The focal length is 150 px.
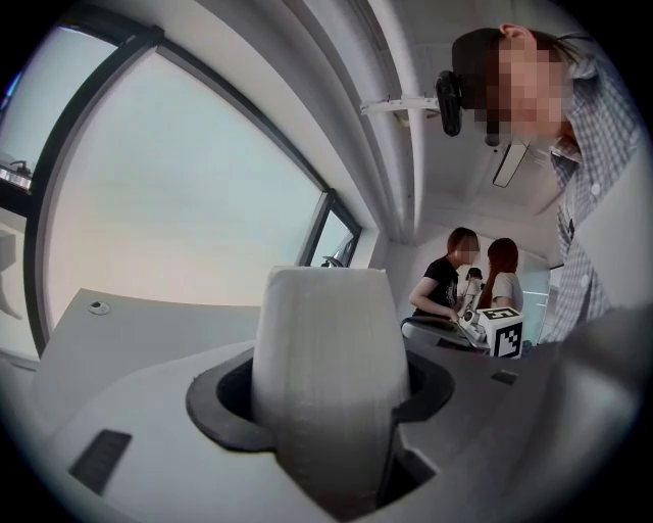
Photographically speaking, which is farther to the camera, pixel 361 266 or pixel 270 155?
pixel 361 266

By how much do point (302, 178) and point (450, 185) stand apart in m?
2.751

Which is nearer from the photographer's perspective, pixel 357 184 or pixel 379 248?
pixel 357 184

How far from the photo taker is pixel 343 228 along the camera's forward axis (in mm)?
1979

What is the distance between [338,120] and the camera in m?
0.782

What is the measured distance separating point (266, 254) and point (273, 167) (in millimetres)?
615

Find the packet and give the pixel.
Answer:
(324, 369)

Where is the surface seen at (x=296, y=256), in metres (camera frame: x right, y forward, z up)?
(-0.256, 1.332, 0.043)

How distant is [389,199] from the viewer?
62.31 inches

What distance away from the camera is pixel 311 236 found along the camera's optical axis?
1333 millimetres

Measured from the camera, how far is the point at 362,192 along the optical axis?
1.309 meters

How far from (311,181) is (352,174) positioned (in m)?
0.355

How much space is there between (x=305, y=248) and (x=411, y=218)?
1498 mm

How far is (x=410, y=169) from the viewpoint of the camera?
1.260m

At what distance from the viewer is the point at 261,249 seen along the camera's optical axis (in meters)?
1.026

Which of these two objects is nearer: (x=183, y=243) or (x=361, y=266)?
(x=183, y=243)

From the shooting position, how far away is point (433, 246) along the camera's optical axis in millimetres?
2374

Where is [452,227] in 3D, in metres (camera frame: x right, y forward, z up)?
(2.248, 2.247, 0.613)
